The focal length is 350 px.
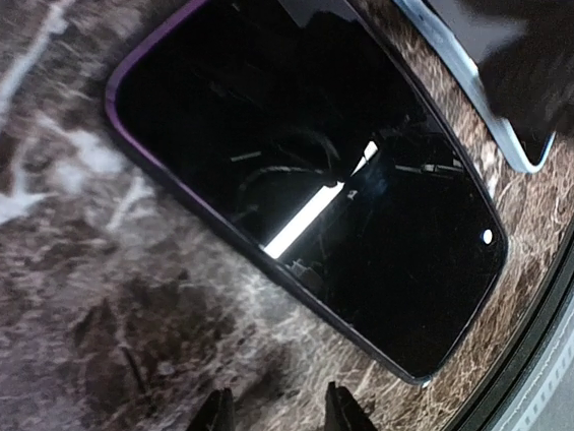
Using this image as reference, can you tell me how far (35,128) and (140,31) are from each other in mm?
39

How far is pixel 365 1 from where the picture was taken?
0.105m

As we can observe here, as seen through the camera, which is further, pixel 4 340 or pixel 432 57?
pixel 432 57

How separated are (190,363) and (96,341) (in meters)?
0.029

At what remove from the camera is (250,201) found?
3.32 inches

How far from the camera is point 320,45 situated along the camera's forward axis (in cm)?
8.7

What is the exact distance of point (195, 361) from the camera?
3.73 inches

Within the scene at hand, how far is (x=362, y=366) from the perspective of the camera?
0.119 m

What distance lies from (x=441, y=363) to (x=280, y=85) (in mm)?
116

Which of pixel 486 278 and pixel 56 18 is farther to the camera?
pixel 486 278

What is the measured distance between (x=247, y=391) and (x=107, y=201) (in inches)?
2.85

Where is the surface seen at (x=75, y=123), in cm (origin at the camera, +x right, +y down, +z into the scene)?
(-5.4, -2.4, 7.6)

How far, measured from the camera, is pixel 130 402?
8.8 cm

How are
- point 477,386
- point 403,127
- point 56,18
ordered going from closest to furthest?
point 56,18
point 403,127
point 477,386

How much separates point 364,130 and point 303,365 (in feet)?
0.251

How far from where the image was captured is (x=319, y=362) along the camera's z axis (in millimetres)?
111

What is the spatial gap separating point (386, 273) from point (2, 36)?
133 millimetres

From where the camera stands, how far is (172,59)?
0.074 m

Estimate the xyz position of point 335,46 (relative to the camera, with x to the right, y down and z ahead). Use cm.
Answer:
(1.4, -4.7, 8.8)

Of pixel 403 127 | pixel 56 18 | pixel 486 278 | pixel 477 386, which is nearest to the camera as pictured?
pixel 56 18

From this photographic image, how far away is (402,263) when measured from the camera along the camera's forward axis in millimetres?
106

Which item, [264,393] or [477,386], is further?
[477,386]

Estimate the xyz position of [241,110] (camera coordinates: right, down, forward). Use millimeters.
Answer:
(-11, -25, 81)
